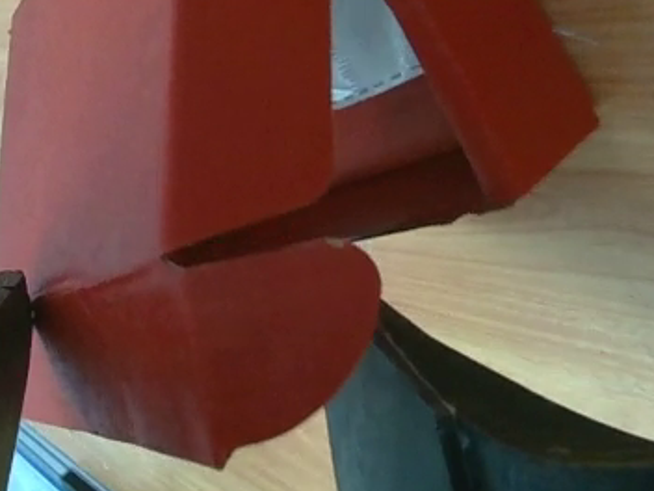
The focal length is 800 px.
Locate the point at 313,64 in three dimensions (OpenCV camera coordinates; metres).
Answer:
(-0.002, -0.023, 0.100)

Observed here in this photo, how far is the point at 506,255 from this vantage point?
0.163 meters

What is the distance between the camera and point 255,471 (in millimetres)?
319

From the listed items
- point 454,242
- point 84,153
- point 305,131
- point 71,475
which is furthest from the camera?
point 71,475

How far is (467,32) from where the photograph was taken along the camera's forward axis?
0.112m

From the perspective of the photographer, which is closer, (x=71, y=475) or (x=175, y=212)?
(x=175, y=212)

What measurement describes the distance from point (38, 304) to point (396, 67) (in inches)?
2.97

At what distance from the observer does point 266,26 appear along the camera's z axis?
9.9 centimetres

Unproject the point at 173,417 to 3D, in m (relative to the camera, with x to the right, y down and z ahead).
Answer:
(-0.017, 0.019, 0.090)

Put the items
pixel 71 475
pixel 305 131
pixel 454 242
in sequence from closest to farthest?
pixel 305 131
pixel 454 242
pixel 71 475

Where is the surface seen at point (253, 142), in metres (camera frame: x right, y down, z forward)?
(-0.009, -0.012, 0.095)

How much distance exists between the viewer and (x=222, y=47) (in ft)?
0.316

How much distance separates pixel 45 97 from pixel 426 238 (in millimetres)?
84

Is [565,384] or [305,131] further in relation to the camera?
[565,384]

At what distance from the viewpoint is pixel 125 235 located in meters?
0.101

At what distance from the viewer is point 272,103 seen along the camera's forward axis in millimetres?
97

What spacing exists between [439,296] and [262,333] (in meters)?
0.103

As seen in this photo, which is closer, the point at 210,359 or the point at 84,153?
the point at 210,359

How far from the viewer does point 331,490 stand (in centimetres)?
27.9

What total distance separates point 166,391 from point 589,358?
99 millimetres

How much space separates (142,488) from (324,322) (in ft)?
1.375

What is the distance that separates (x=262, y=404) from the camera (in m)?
0.084

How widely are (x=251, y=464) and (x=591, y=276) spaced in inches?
7.97
